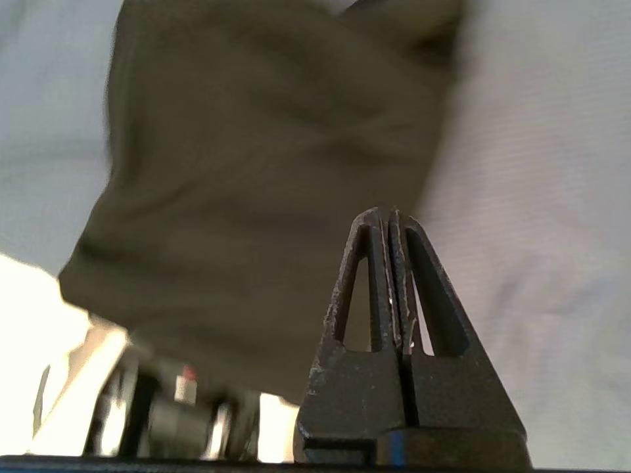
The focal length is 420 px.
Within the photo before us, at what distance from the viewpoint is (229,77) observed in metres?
0.378

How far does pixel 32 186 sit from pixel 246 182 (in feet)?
0.857

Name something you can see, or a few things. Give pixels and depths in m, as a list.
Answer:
- garment (255, 165): 0.377 m

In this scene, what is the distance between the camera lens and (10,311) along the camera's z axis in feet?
1.603

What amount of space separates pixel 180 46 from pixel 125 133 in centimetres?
9.2

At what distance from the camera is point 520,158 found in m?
0.395

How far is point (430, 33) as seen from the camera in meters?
0.390

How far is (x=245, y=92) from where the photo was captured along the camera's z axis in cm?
37.7

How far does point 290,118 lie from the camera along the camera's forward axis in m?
0.374

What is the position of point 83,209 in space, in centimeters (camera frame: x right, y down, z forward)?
(-24.5, -2.8, 46.7)

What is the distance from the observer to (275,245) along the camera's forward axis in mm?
376

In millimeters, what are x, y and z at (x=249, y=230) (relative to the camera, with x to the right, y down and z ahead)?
(-58, -5, 381)

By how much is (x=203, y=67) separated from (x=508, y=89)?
0.940 ft

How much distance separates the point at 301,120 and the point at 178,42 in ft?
0.423

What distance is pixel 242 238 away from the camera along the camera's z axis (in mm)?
382
